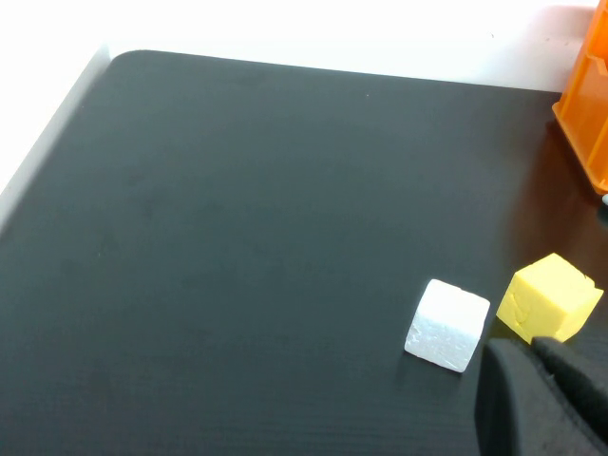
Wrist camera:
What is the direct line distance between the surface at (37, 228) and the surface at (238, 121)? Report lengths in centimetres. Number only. 18.7
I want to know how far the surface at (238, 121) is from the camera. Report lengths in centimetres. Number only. 47.7
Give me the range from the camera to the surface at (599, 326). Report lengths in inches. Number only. 13.3
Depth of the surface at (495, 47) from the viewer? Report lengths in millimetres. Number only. 555
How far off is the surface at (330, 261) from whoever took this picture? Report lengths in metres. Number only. 0.359
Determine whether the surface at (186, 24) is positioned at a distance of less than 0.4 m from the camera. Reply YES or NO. NO
